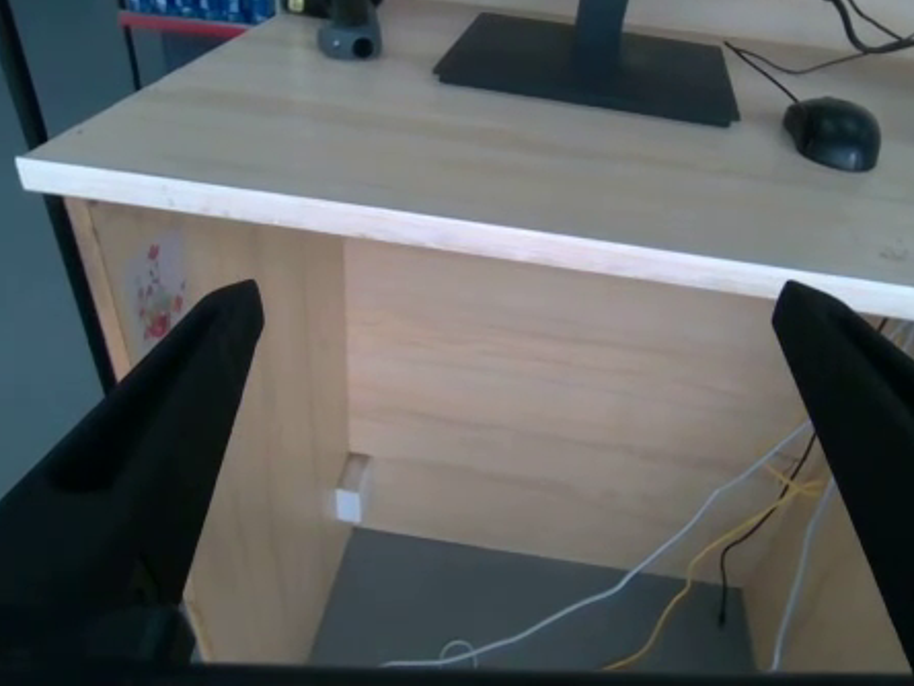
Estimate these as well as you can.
Question: Is the black mouse more than 1 inch in width? (Y/N)
Answer: Y

Question: Could you estimate how far the black mouse is from the camera? Answer in inches.
Answer: Looks like 18.1 inches.

